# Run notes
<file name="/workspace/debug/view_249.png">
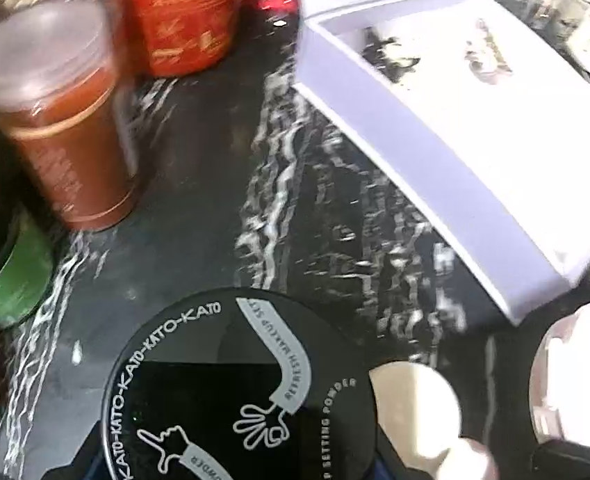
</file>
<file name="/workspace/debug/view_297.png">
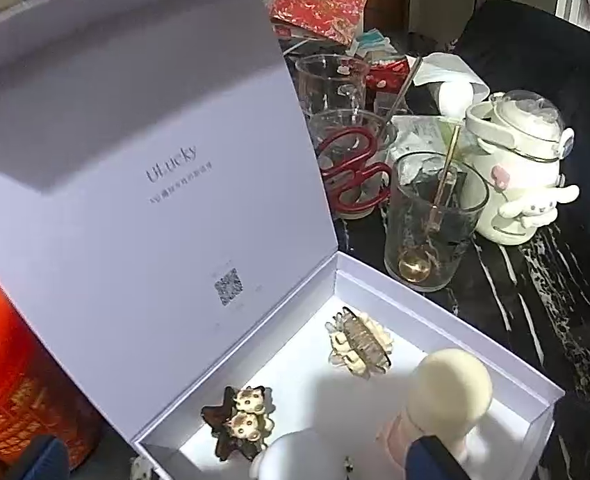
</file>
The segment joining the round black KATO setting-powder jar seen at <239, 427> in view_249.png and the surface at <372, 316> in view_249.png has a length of 0.15 m.
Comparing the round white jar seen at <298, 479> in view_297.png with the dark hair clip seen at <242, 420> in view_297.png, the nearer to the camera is the round white jar.
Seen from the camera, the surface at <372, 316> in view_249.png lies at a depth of 0.23 m.
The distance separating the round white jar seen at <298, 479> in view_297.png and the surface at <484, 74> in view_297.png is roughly 0.71 m.
